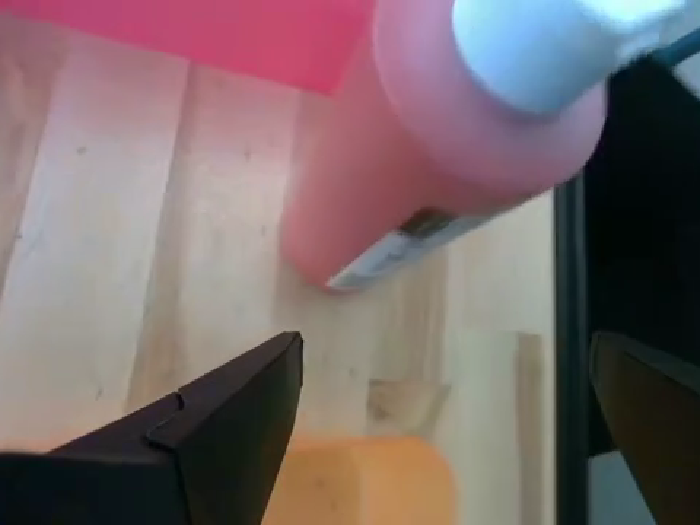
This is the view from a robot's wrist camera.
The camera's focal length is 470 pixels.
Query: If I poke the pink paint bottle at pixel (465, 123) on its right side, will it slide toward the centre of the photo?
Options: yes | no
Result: yes
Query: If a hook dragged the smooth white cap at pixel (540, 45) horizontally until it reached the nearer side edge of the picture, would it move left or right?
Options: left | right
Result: right
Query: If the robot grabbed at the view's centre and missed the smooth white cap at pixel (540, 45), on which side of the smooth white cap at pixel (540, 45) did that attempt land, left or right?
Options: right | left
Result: left
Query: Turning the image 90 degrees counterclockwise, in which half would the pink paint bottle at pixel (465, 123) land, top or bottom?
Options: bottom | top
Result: top
